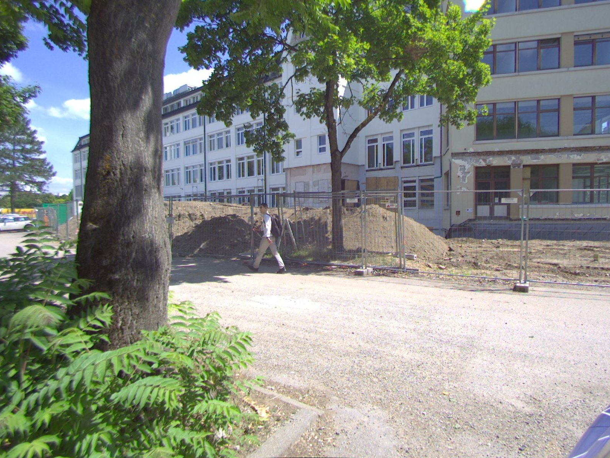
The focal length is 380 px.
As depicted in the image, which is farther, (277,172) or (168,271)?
(277,172)

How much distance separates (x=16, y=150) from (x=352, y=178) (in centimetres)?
4891

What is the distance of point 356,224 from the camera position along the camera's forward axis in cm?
1475

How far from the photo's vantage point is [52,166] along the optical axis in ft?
184

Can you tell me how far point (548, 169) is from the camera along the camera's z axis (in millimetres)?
27455

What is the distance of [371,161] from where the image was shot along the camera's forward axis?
38.8 metres

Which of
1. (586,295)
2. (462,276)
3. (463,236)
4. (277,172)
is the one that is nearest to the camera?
(586,295)

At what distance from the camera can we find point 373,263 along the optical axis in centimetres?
985

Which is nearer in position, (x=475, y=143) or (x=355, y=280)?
(x=355, y=280)

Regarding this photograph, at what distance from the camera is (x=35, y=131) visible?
5653 centimetres

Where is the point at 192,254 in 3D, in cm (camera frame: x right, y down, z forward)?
(-395, 87, 1333)

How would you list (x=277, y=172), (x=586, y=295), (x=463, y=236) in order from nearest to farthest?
(x=586, y=295)
(x=463, y=236)
(x=277, y=172)

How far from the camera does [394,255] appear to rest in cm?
1101

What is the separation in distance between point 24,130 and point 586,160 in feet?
218

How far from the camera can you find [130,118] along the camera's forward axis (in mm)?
2417

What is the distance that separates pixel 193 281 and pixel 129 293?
1413 millimetres

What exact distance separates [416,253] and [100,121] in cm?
1201

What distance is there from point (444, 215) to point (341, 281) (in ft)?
84.5

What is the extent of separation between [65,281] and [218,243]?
227 inches

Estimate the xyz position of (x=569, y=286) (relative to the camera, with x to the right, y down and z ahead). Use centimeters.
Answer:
(549, 114, 780)

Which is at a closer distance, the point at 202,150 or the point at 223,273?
the point at 223,273

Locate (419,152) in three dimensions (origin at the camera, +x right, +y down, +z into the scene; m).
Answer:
(10.10, -6.43, 33.07)

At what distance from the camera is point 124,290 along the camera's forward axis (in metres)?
7.43
